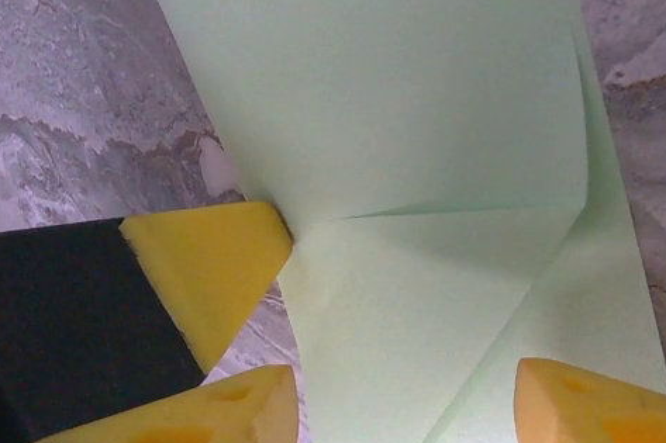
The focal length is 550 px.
Estimate how far the pale green sheet located at (369, 4) sits to the left or right of the gripper tips. Give it in centimetres. Leave out the unit. Count left as positive.
Answer: 0.7
In image space from the wrist cam, does the gripper go up or down toward the pale green sheet located at (369, 4)?
Answer: up
how far till the fingertips are even with the pale green sheet located at (369, 4)
Give it in centimetres. Leave out the unit.
Answer: 3.1
